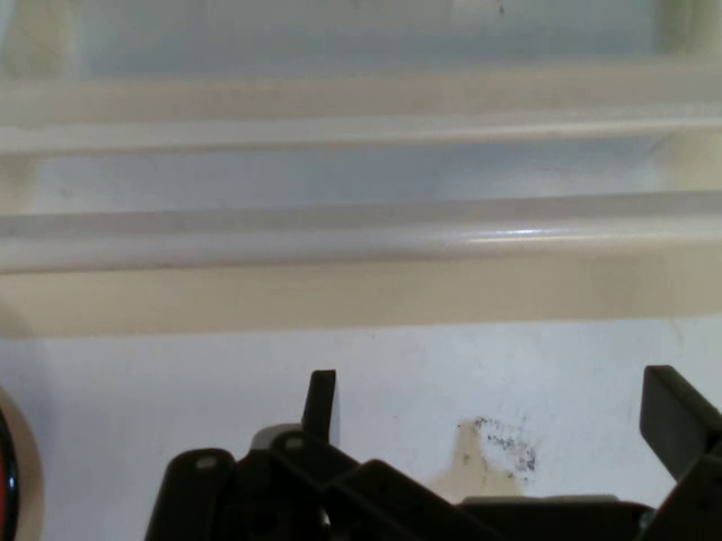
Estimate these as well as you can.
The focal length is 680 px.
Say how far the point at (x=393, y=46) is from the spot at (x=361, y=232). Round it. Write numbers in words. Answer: nineteen centimetres
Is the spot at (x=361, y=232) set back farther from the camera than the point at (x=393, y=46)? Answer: no
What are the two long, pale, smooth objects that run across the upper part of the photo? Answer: They appear to be two horizontal bars or rails.
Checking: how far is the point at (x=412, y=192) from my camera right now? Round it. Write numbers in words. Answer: thirty-seven centimetres
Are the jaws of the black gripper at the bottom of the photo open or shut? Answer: The jaws of the gripper are open.
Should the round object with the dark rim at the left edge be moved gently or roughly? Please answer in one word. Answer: Gently
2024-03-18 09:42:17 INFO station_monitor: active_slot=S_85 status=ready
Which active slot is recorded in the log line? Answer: The active slot is S_85.
